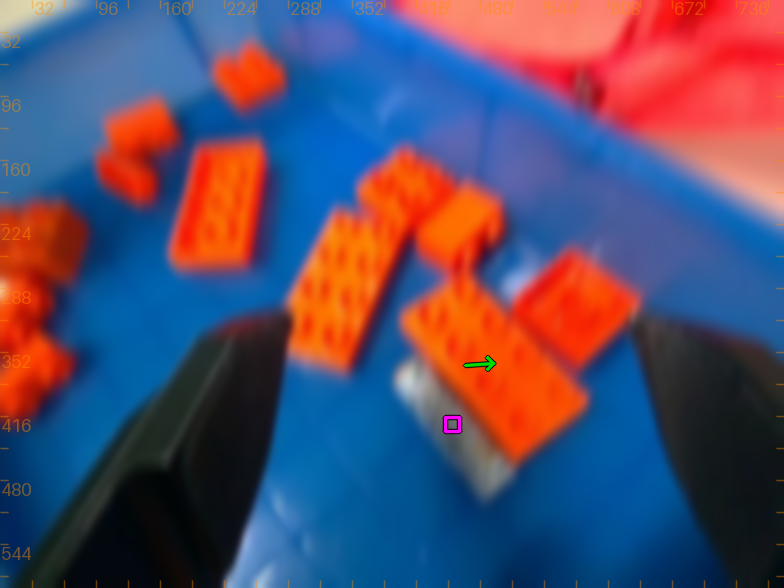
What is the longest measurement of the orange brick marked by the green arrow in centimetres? About 6.1 cm.
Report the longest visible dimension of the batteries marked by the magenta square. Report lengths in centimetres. About 4.9 cm.
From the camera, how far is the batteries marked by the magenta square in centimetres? About 15.2 cm.
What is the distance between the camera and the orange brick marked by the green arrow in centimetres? About 15.6 cm.
